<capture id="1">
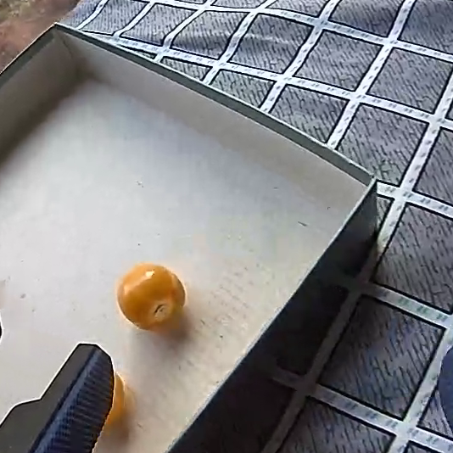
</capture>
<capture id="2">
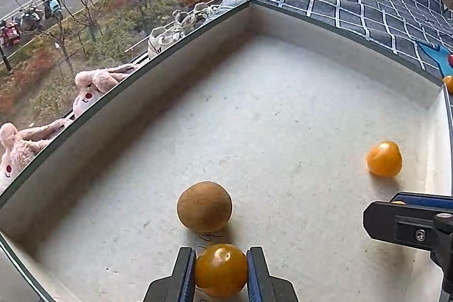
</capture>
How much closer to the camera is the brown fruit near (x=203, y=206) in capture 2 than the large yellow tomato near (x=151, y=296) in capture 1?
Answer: 5.2 centimetres
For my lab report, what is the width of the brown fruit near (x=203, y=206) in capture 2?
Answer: 2.6 centimetres
